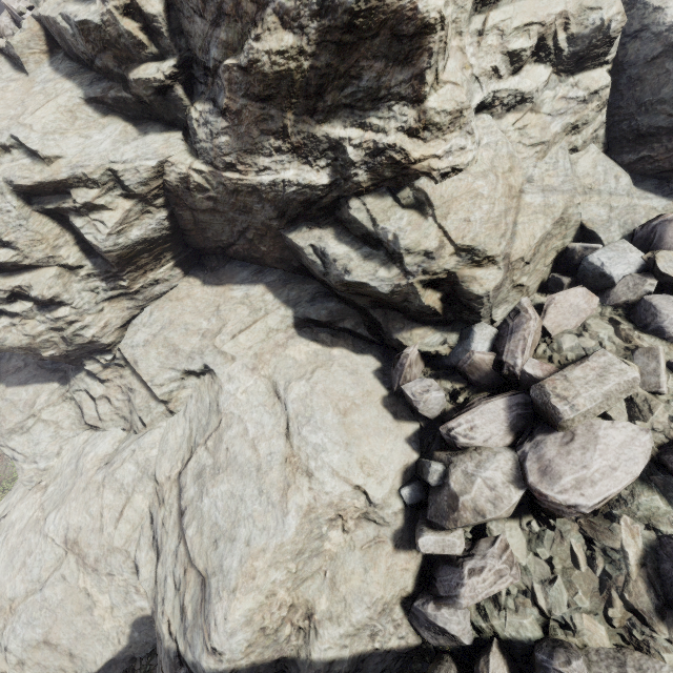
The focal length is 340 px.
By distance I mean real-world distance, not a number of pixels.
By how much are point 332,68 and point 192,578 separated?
6.99 metres

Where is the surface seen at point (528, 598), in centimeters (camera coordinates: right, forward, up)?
(218, 382, -298)

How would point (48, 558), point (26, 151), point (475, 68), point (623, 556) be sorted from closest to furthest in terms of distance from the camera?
1. point (623, 556)
2. point (475, 68)
3. point (26, 151)
4. point (48, 558)

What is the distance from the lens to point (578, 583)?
3.66 meters

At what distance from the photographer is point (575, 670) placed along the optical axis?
329 cm

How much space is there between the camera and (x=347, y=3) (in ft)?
10.7

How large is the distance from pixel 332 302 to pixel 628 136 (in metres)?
5.32

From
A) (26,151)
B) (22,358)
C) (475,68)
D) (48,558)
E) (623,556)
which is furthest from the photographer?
(22,358)

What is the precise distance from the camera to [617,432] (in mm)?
3676

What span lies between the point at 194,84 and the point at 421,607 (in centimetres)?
755

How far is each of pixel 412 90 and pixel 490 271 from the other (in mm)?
2352

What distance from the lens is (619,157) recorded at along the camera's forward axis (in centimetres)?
539

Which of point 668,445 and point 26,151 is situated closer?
point 668,445

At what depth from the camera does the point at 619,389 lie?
3.68 m

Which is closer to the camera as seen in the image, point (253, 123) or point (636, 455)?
point (636, 455)

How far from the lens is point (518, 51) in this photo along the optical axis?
4.35 meters

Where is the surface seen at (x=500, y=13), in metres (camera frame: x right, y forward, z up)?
(2.08, 4.27, 4.11)

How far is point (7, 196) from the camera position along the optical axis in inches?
204

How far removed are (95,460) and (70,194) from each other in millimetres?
5390

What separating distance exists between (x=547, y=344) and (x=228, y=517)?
201 inches

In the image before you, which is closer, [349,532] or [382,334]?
[349,532]

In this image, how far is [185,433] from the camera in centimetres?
653

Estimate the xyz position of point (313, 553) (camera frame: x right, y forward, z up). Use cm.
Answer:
(-31, 459, -296)
